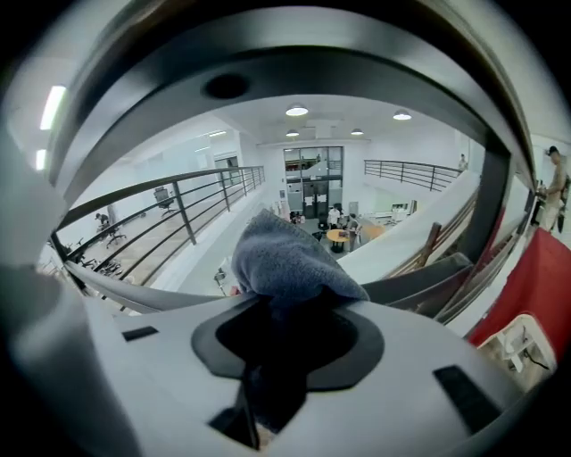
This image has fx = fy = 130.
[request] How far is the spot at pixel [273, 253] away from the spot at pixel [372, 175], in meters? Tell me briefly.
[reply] About 9.11 m, straight-line.
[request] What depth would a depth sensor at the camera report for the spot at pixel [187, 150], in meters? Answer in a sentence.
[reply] Its depth is about 4.31 m.
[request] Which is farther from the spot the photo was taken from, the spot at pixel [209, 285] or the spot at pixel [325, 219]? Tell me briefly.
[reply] The spot at pixel [325, 219], I'd say.
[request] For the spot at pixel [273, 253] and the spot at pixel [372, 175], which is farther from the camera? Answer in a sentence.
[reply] The spot at pixel [372, 175] is more distant.
